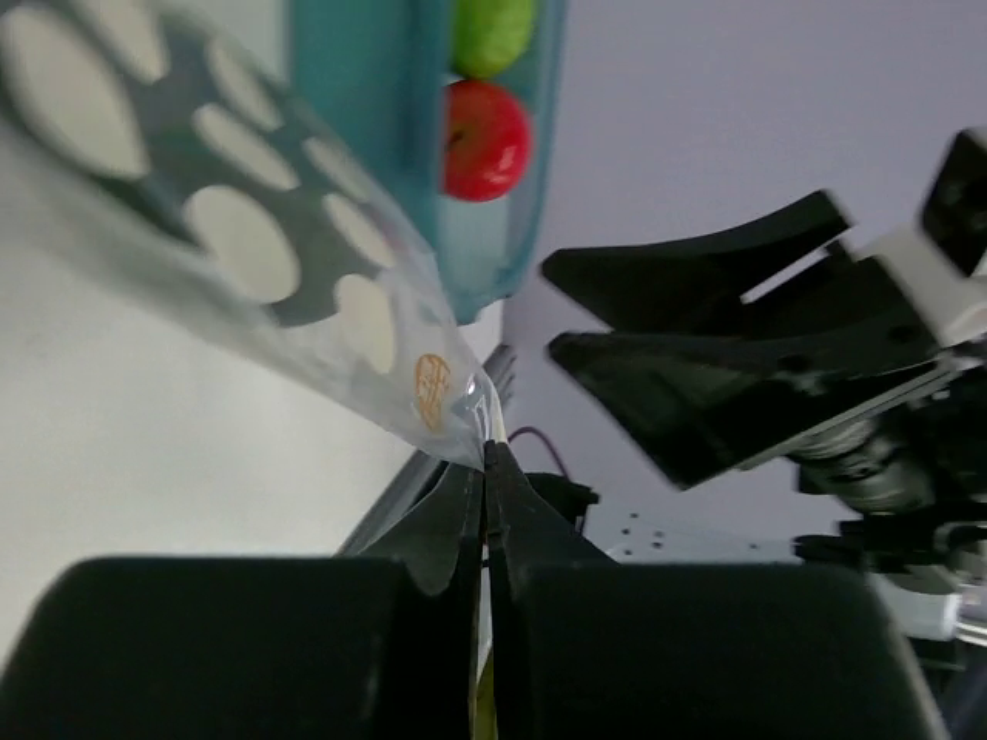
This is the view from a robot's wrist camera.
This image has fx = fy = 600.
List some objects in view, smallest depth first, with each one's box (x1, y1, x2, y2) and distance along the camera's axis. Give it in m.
teal plastic bin: [288, 0, 566, 324]; 0.240 m
green fruit: [453, 0, 537, 79]; 0.367 m
red apple: [444, 80, 532, 202]; 0.383 m

